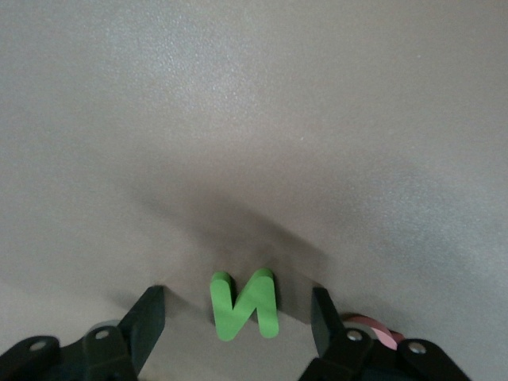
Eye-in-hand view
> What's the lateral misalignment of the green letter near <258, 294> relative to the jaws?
Right 11 millimetres.
